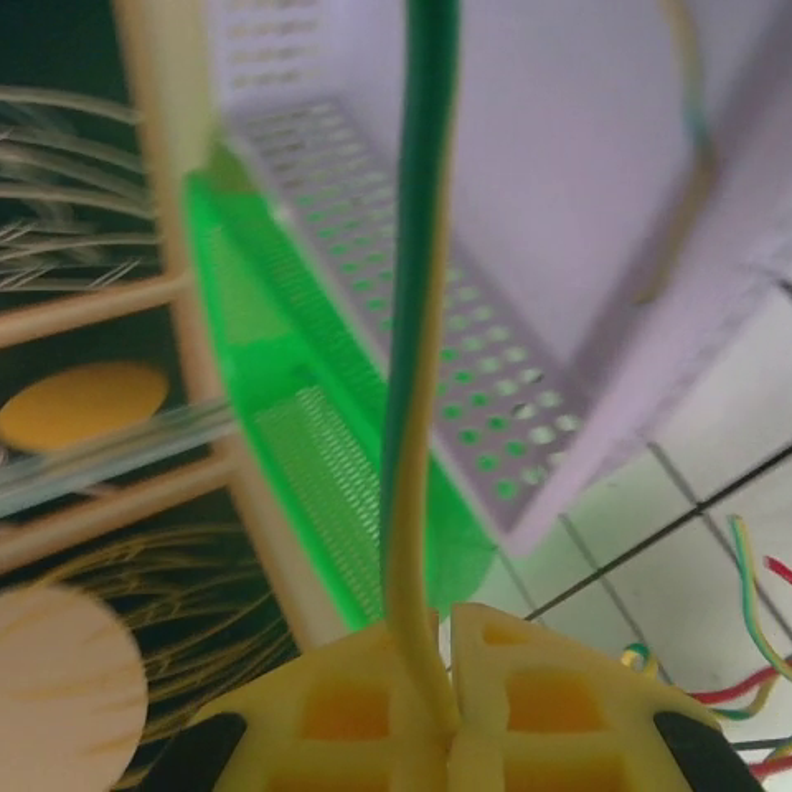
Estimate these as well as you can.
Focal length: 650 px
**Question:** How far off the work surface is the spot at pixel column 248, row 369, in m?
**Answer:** 0.073

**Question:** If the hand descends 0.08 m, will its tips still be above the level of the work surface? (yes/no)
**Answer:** Yes.

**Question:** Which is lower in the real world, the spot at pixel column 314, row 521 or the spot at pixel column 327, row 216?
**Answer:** spot at pixel column 327, row 216

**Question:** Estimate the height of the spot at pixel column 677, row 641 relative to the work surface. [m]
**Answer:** 0.000

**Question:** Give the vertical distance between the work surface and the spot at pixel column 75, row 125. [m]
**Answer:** 0.155

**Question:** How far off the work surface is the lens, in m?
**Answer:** 0.198

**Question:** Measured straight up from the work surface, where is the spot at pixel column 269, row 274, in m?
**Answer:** 0.093

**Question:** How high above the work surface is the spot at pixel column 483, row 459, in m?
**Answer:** 0.069

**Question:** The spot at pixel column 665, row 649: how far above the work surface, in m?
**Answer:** 0.000

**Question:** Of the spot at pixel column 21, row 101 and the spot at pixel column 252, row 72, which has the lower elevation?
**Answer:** spot at pixel column 252, row 72

